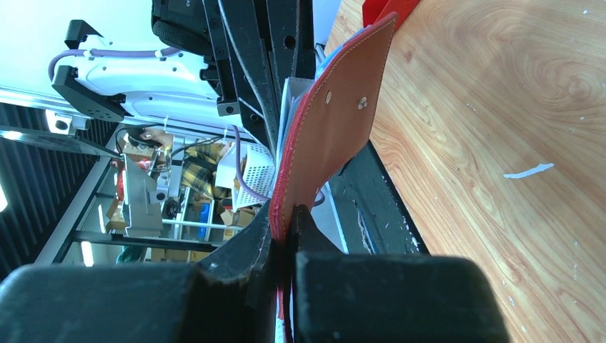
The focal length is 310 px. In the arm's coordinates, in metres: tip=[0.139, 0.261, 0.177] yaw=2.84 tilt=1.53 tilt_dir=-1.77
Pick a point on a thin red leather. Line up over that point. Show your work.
Thin red leather: at (352, 78)
Spot straight below the gripper: (530, 244)
Offset right in the picture ≈ 0.046 m, after correcting for the viewing angle (in raw pixels, the point is left of the landing spot)
Offset up in the picture ≈ 0.047 m
Picture right, in the arm's axes = (cos(yaw), sin(yaw)) = (cos(2.84), sin(2.84)) = (-0.955, 0.297)
Picture up, in the arm's axes = (-sin(yaw), cos(yaw)) = (-0.297, -0.955)
Move = offset right · picture right + offset up · picture up = 0.046 · (-0.955, 0.297) + 0.047 · (-0.297, -0.955) = (-0.058, -0.031) m
New position = tip + move = (0.139, 0.261) + (-0.058, -0.031) = (0.081, 0.230) m
Length of the move = √((-0.058)² + (-0.031)²) = 0.066 m
Lined up before the move (within 0.02 m)? 0.066 ≥ 0.02, so no
